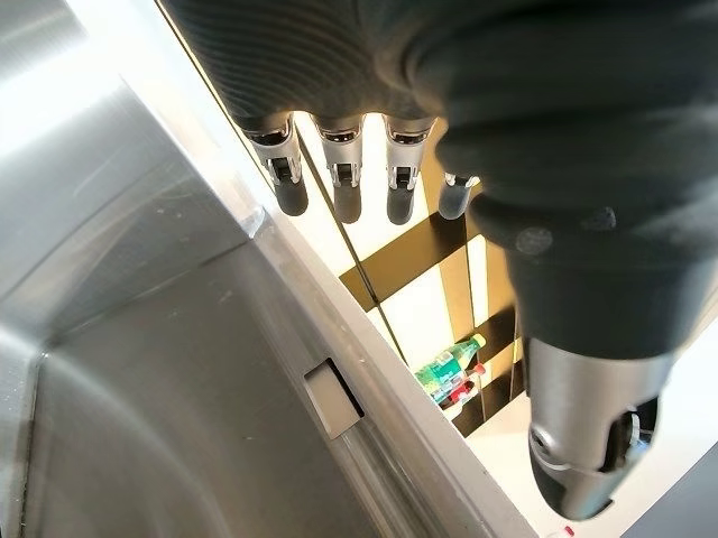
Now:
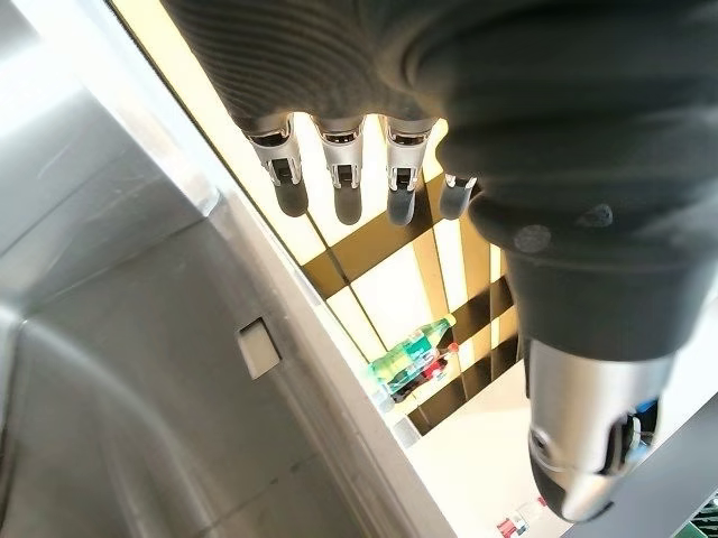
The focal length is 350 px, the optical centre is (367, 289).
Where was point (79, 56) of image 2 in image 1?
[125, 57]
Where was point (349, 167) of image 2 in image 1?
on the gripper
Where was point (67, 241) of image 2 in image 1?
[99, 265]
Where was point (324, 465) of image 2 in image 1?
out of view
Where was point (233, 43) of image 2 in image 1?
on the gripper
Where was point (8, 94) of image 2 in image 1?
[42, 98]
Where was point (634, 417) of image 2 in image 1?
on the gripper
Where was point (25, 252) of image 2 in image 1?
[51, 277]
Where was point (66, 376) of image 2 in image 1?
[96, 423]
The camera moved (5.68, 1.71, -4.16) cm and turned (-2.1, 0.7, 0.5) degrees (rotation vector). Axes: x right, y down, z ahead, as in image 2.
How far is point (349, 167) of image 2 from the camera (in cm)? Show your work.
In image 1: it moves with the camera, so can't triangulate
Depth by eye ≈ 15.6 cm
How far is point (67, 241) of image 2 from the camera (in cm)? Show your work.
In image 1: (99, 265)
Lens distortion: small
Corrected for the turn = (99, 265) rotated by (2.1, -0.7, -0.5) degrees = (91, 254)
Disparity in x = 91 − 67 = 24 px
Pixels from centre = 91 − 367 = -276 px
Depth = (focal length × move right − pixels from centre × move ahead) / disparity = (350 × 5.68 − (-276) × (-4.16)) / 24 = (1988 − 1148.16) / 24 = 839.84 / 24 = 35.0 cm
